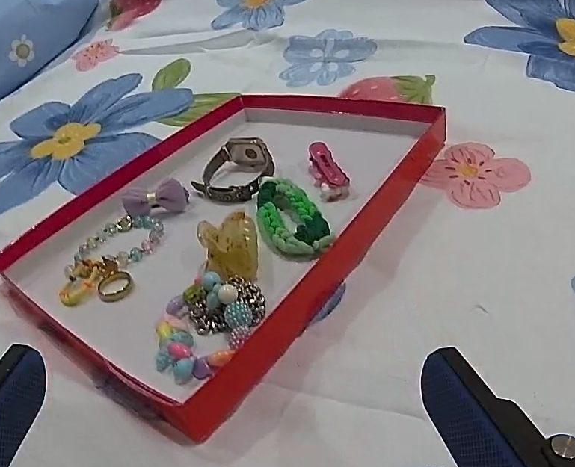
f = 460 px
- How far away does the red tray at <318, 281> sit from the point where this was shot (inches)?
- Roughly 8.6in.
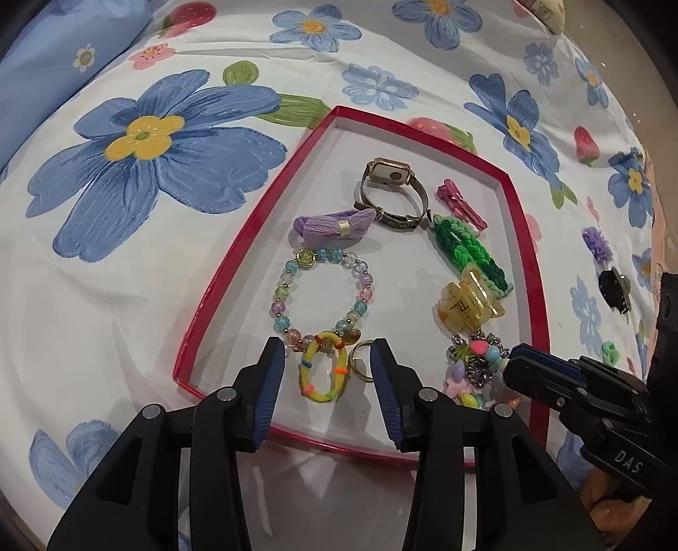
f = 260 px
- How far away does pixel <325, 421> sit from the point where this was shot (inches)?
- Roughly 4.6in.
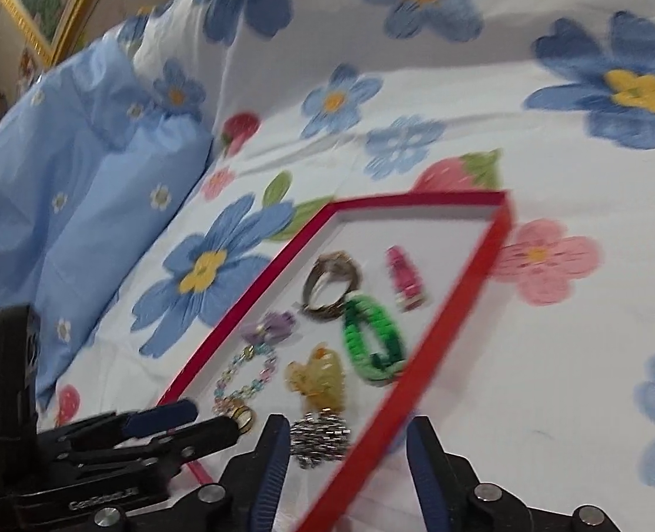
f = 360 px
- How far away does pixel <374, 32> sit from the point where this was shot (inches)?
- Roughly 17.5in.
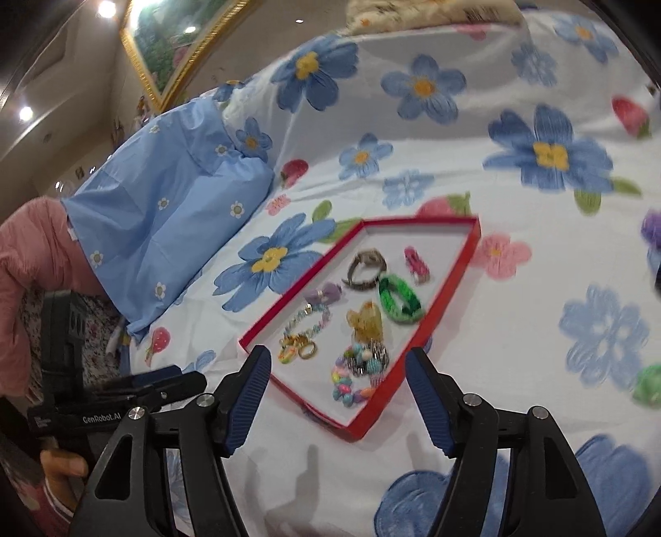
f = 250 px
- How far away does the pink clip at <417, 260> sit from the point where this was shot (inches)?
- Roughly 11.8in.
